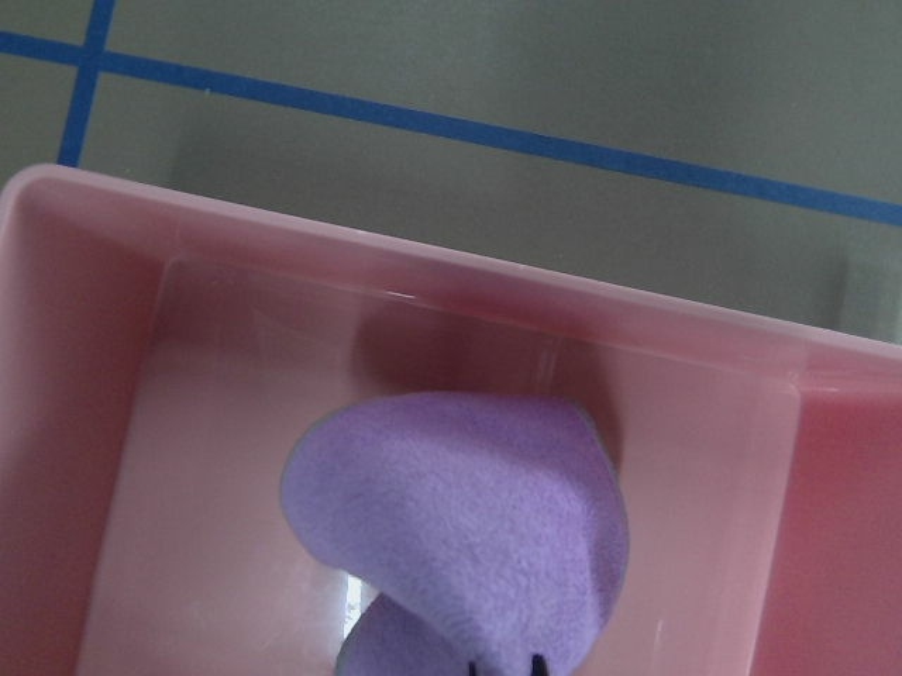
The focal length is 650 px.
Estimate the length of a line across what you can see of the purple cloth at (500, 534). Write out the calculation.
Physical size ≈ 11.4 cm
Edges: (298, 534), (626, 534)
Apparent size = 626 − 298 = 328 px
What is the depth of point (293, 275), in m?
0.300
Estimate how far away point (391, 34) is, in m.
0.309
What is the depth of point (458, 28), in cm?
31.0
